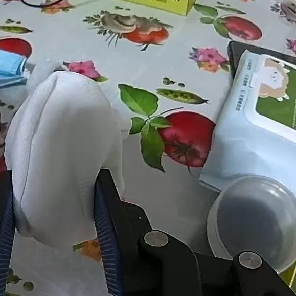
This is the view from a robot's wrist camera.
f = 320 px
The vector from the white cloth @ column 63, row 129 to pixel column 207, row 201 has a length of 18.3 cm.
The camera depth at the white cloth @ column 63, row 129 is 10.7 cm.
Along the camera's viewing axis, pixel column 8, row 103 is 29.7 cm out.
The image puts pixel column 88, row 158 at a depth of 11.2 cm.
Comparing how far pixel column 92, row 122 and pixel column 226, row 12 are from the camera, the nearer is pixel column 92, row 122.
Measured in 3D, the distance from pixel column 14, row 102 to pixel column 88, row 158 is 22.4 cm.
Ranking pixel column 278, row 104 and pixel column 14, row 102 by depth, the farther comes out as pixel column 14, row 102.
